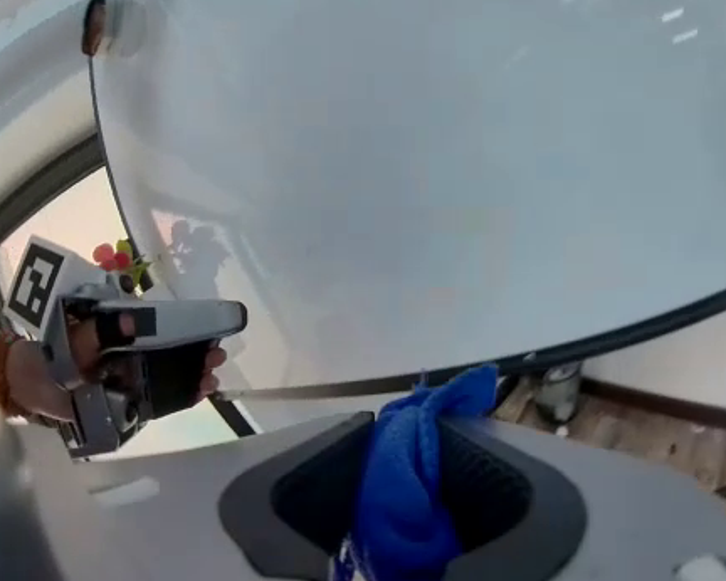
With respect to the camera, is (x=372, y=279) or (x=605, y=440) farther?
(x=605, y=440)

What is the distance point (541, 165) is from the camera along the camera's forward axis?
12.1 cm

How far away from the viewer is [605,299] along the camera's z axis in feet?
0.41

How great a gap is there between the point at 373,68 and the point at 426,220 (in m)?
0.11

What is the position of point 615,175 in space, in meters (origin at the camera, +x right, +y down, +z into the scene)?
(0.150, -0.071, 0.100)

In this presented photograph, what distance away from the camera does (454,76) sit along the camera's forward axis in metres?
0.12

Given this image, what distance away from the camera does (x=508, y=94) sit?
11.3 centimetres

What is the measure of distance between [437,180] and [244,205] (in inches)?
7.26

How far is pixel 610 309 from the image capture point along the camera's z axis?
12.5 centimetres

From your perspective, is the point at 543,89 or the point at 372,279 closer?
the point at 543,89

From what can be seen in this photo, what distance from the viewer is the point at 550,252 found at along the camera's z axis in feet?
0.45

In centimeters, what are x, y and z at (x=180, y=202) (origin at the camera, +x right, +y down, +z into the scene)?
(-23.5, -10.9, 28.6)

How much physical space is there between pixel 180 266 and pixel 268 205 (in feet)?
0.72

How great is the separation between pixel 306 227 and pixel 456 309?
0.459ft

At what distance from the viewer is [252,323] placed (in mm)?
301

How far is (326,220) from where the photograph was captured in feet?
0.66

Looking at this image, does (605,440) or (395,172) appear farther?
(605,440)

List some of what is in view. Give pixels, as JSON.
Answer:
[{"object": "blue cloth", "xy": [407, 529]}]
